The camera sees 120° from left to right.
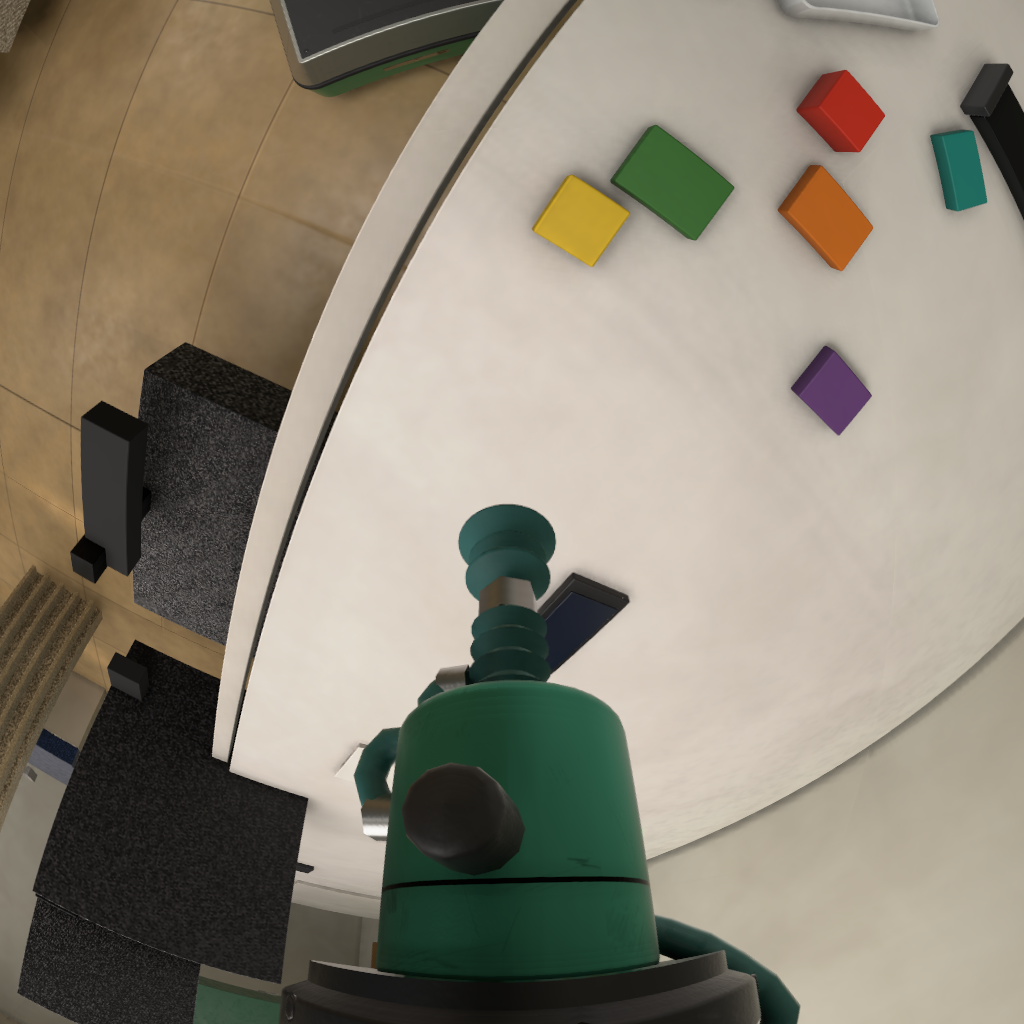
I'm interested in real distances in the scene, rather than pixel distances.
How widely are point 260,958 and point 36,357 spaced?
1.90 meters

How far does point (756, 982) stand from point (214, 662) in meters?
2.58

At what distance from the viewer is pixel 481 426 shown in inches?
16.13

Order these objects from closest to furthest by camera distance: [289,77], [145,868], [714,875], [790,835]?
[145,868] → [289,77] → [790,835] → [714,875]

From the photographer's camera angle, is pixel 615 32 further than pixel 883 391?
No

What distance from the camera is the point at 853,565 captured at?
53.4cm

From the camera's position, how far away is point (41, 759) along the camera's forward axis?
190.9cm

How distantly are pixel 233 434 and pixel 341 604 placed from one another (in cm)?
34.4

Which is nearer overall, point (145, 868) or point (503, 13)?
point (503, 13)

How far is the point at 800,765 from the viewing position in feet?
3.17

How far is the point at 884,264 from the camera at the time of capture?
1.019 ft

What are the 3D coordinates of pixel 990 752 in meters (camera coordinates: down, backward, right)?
(0.580, -0.665, 1.154)

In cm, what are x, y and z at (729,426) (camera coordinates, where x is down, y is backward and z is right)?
(-7.8, -41.3, 19.9)

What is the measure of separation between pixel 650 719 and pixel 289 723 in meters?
0.60

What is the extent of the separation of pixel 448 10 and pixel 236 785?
1645 mm

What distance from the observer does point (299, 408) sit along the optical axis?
412 mm

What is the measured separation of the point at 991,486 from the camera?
462 millimetres

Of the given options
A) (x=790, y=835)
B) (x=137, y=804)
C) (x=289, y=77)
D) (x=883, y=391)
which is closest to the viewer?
(x=883, y=391)

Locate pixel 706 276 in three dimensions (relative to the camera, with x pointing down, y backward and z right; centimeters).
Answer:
(-18.5, -33.2, 15.3)

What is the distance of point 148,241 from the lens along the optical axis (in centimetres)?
93.5

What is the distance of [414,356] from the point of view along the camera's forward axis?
370 millimetres

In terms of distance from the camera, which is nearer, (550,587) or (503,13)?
(503,13)

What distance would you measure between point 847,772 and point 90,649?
3574 millimetres
